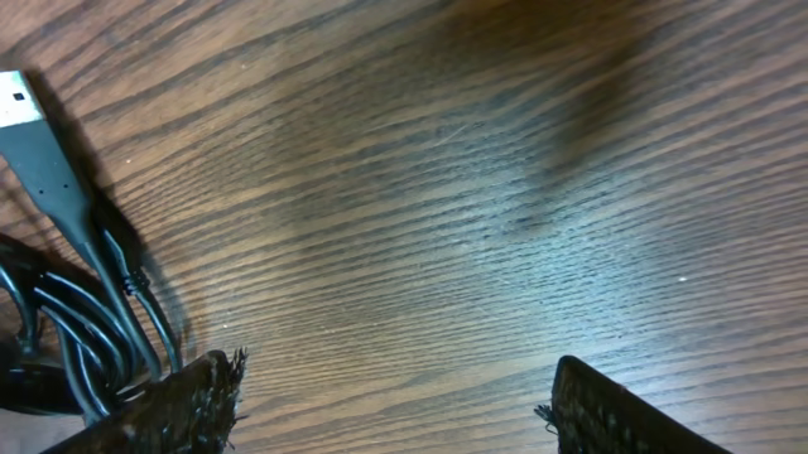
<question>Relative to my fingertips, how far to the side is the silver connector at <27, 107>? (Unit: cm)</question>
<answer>10.5 to the left</answer>
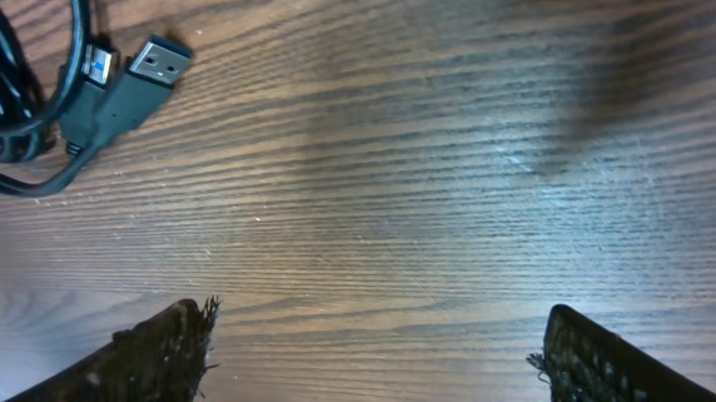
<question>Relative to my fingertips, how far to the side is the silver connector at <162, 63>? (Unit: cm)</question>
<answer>6.6 to the left</answer>
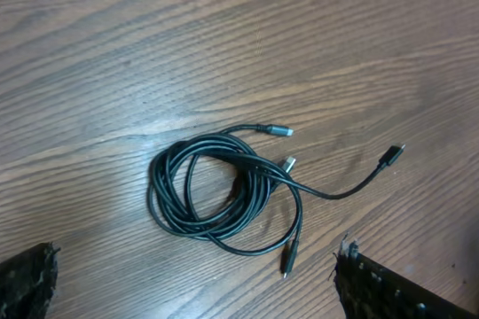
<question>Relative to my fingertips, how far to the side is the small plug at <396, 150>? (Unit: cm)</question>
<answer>20.2 to the right</answer>
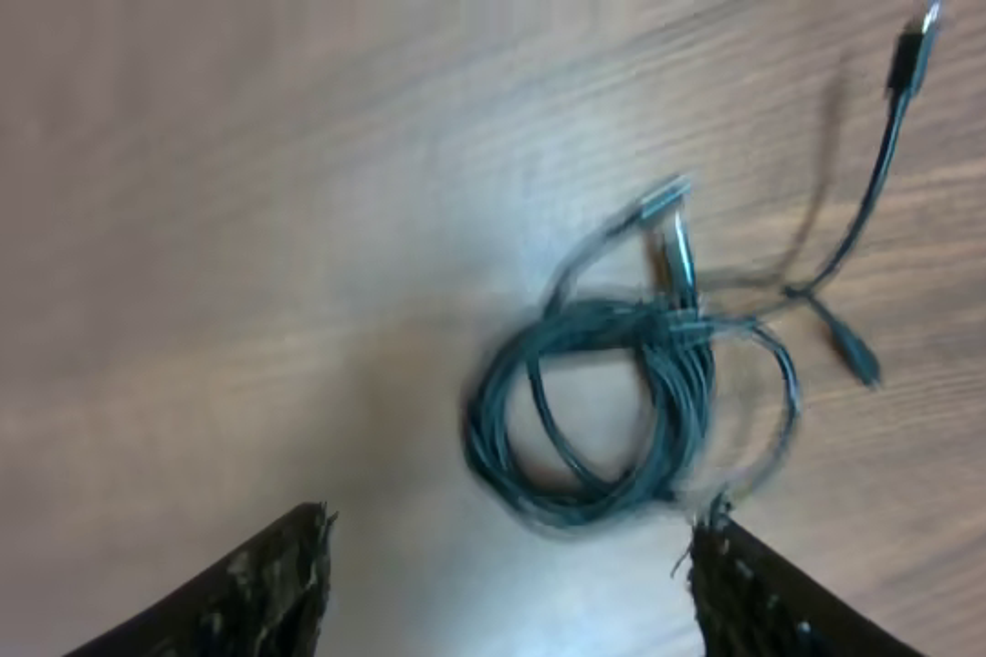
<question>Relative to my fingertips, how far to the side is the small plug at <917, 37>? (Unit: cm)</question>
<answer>18.1 to the right</answer>
